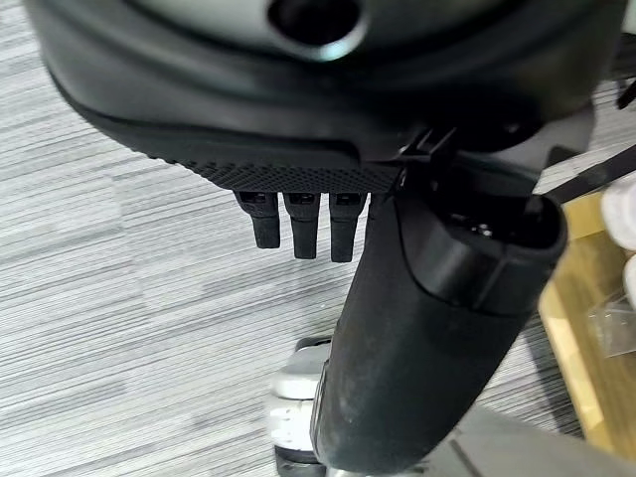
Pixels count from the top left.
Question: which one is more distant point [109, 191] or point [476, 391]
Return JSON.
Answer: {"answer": "point [109, 191]"}

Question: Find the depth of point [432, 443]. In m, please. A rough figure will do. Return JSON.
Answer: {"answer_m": 0.07}

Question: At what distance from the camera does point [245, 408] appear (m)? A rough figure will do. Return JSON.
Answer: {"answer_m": 0.55}

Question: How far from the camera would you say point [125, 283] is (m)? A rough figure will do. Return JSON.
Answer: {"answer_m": 0.55}

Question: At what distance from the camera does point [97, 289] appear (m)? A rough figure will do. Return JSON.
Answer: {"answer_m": 0.54}

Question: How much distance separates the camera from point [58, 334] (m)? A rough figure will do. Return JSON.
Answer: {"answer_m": 0.53}

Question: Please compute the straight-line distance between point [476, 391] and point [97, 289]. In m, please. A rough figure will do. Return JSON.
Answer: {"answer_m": 0.66}

